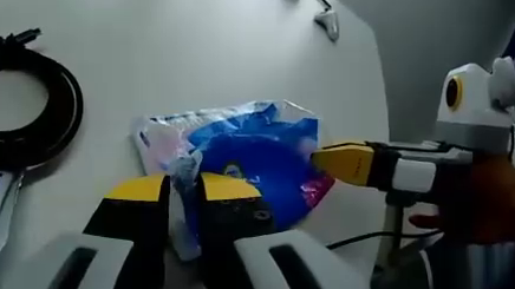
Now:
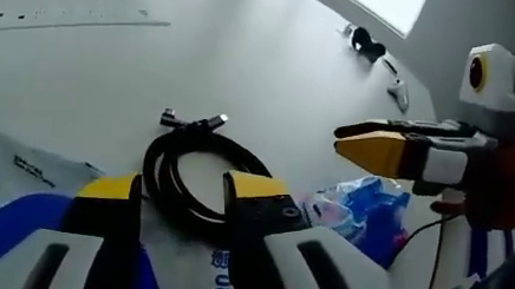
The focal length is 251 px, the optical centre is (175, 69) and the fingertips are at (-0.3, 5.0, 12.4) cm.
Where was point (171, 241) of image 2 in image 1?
out of view
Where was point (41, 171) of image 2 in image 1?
out of view
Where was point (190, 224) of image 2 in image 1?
out of view
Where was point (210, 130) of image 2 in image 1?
[21, 45]
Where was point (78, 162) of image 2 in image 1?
out of view
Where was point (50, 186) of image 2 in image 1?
out of view
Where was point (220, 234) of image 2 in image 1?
out of view
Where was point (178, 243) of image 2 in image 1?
out of view
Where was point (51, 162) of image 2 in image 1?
out of view
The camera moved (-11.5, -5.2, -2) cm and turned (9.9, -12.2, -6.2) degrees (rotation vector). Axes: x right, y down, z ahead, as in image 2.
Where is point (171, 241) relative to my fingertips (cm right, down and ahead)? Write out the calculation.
In image 1: out of view, so can't triangulate
Estimated depth ≈ 13.0 cm
Right of the camera ≈ -0.2 cm
Down from the camera ≈ 10.7 cm
Offset = (right, down, depth) − fingertips = (-0.2, 10.7, 13.0) − (-0.3, 5.0, 12.4) = (0.1, 5.7, 0.6) cm
If I closed now, would that point be between the fingertips? no
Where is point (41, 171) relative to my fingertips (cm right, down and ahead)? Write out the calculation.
In image 1: out of view, so can't triangulate
Estimated depth ≈ 13.6 cm
Right of the camera ≈ -8.7 cm
Down from the camera ≈ 6.6 cm
Offset = (right, down, depth) − fingertips = (-8.7, 6.6, 13.6) − (-0.3, 5.0, 12.4) = (-8.4, 1.6, 1.2) cm
If I closed now, would that point be between the fingertips? no
